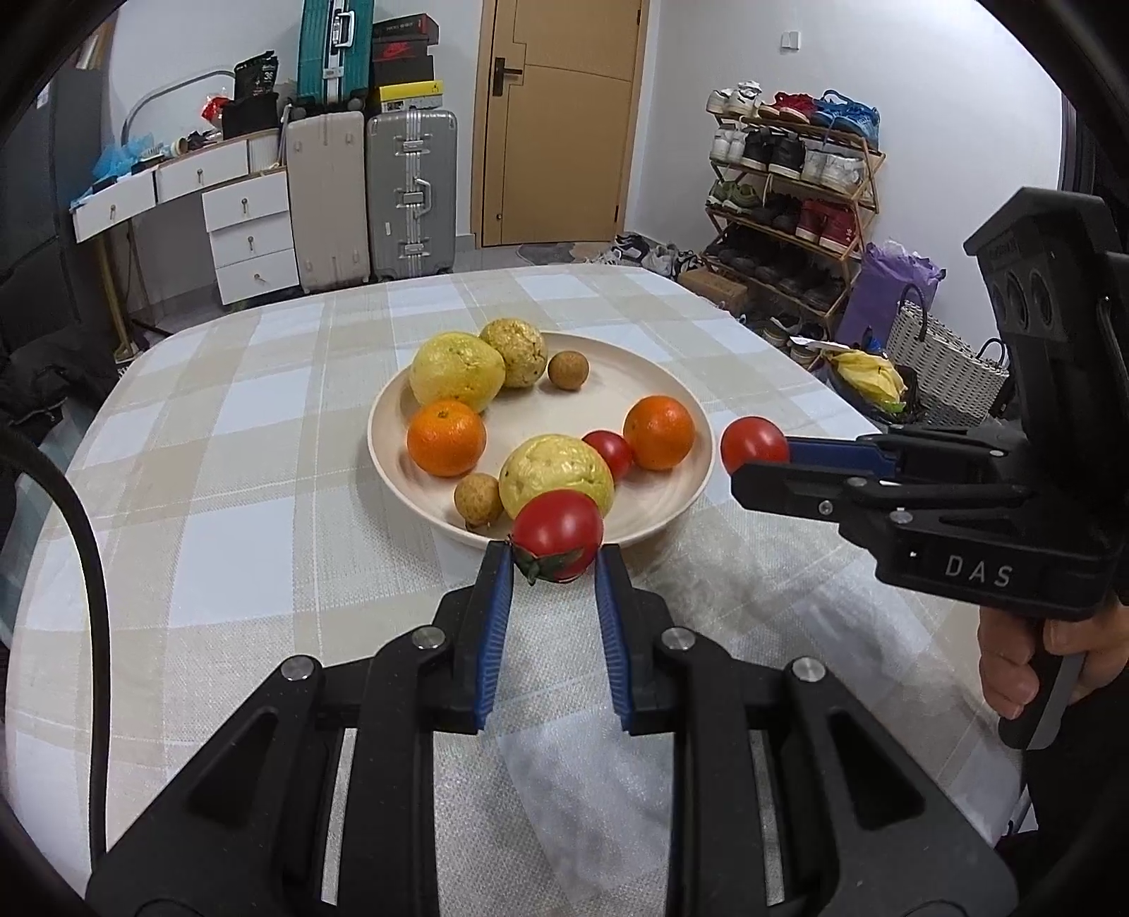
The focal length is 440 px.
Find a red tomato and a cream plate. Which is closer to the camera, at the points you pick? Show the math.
Red tomato: at (558, 533), depth ~ 10.7 cm
Cream plate: at (612, 374), depth ~ 34.8 cm
Compare the depths: 10.7 < 34.8
Closer to the camera: red tomato
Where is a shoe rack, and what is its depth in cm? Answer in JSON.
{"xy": [798, 184], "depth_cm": 125.4}
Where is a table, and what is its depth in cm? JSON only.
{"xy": [212, 494], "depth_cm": 22.4}
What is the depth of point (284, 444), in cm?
26.9
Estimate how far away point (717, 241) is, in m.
1.816
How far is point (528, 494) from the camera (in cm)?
19.6
